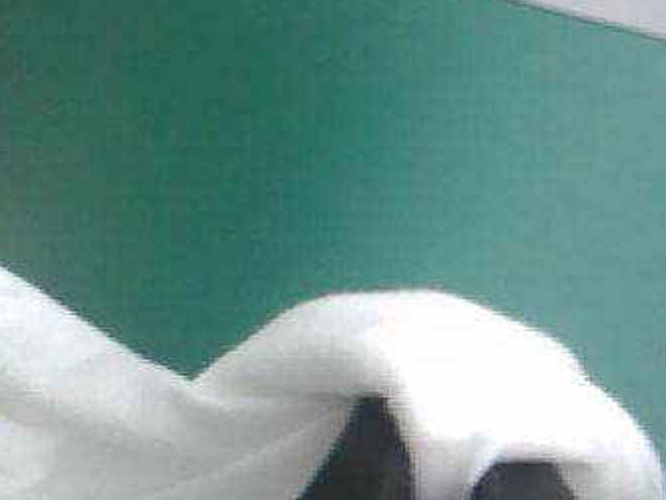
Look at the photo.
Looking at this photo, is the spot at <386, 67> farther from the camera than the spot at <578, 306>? Yes.
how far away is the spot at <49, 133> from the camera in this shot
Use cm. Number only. 48.8
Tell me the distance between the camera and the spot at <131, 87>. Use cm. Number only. 49.9
